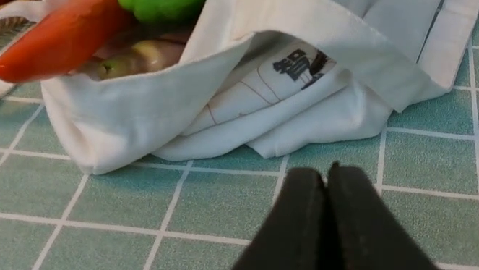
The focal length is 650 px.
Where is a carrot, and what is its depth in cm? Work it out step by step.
Position in the image: (63, 40)
Edges: (46, 16), (83, 64)
Apparent size = √((83 - 46)² + (64 - 16)²) = 61 px
Real size ≈ 2.9 cm
Depth = focal length × real size / apparent size = 650 × 2.9 / 61 = 30.9 cm
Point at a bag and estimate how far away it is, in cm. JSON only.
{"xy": [321, 49], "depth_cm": 29.0}
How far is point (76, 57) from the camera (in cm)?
30.1
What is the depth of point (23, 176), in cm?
32.0
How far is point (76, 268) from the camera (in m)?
0.280
